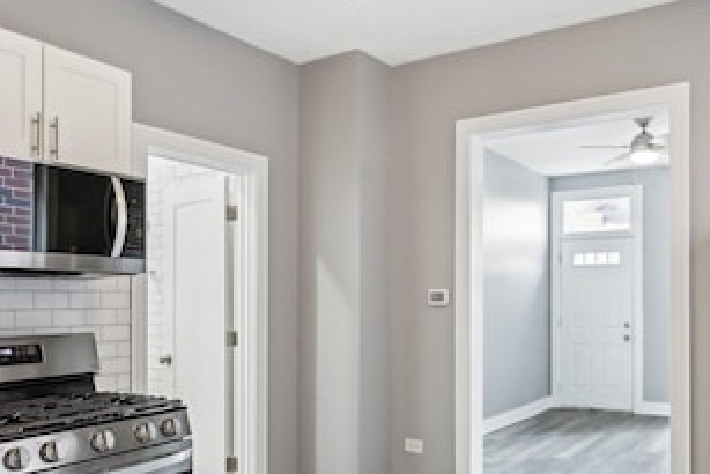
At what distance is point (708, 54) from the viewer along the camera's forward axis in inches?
138

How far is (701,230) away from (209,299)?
282cm

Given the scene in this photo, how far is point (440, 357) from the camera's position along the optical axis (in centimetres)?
431

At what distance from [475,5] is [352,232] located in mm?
1464

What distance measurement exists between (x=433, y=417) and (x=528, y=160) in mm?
4085

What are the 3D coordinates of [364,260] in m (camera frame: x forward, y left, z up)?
(4.34, -0.07, -0.15)

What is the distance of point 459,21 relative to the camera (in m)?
3.97

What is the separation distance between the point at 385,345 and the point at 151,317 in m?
1.57

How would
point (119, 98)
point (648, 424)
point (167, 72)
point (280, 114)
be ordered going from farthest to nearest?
point (648, 424)
point (280, 114)
point (167, 72)
point (119, 98)

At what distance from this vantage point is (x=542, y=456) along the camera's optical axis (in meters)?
5.70

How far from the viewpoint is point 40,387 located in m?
2.96

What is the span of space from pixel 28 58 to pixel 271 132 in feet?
5.77

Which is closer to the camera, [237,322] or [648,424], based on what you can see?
[237,322]

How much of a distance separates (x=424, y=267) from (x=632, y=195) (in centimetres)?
455

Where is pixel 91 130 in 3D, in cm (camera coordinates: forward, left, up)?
(303, 108, 43)

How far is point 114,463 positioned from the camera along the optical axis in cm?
240

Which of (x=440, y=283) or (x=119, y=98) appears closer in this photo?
(x=119, y=98)

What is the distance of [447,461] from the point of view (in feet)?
13.8

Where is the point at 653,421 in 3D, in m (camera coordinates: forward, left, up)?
(7.14, -3.21, -1.99)

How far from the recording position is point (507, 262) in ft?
24.5

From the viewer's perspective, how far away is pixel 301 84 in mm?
4656

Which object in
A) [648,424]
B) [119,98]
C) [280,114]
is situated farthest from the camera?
[648,424]

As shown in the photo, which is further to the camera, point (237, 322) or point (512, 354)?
point (512, 354)
